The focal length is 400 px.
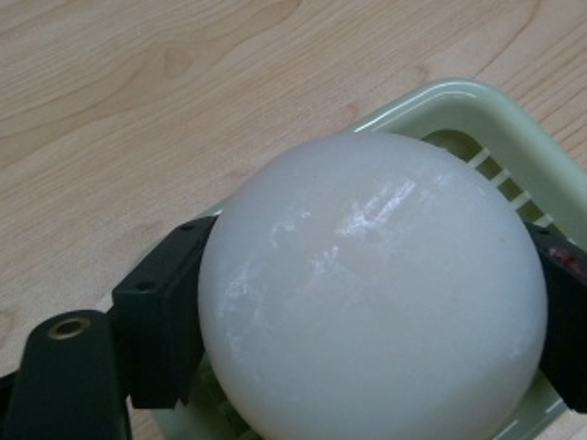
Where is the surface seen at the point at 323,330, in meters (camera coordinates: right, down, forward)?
(0.004, 0.016, 0.057)

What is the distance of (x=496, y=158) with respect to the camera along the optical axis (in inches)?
4.56

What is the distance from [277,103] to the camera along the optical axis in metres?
0.152

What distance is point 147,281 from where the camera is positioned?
0.069 metres

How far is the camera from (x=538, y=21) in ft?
0.525

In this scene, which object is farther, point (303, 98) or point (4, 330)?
point (303, 98)

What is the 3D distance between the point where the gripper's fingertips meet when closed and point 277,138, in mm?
55

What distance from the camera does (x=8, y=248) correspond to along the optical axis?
137 millimetres

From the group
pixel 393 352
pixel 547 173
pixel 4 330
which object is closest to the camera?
pixel 393 352

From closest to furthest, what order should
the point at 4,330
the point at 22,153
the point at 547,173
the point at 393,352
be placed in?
the point at 393,352 → the point at 547,173 → the point at 4,330 → the point at 22,153

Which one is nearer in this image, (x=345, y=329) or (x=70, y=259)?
(x=345, y=329)

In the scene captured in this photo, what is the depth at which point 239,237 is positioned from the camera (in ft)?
0.212

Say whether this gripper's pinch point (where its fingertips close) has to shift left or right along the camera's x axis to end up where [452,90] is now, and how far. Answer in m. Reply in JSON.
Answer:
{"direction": "right", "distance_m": 0.029}

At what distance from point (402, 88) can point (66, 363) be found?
0.139 m

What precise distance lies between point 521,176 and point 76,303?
0.141m

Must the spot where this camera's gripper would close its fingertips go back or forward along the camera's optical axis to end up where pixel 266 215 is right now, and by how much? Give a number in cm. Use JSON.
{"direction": "back", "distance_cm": 4.8}

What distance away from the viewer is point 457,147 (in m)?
0.123

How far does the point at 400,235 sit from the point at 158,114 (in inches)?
4.79

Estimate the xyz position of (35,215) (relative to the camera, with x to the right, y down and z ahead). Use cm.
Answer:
(-8.7, -0.2, 14.1)

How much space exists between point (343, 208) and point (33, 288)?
116 mm

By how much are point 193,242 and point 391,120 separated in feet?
0.218

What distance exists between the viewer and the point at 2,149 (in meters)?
0.150

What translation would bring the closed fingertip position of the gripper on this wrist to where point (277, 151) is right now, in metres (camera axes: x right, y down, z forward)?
(-0.022, -0.032, 0.032)

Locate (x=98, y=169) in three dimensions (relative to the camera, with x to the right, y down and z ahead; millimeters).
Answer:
(-69, -18, 146)

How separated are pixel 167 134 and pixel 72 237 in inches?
1.88

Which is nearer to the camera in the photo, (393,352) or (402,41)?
(393,352)

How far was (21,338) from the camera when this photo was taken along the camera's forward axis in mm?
126
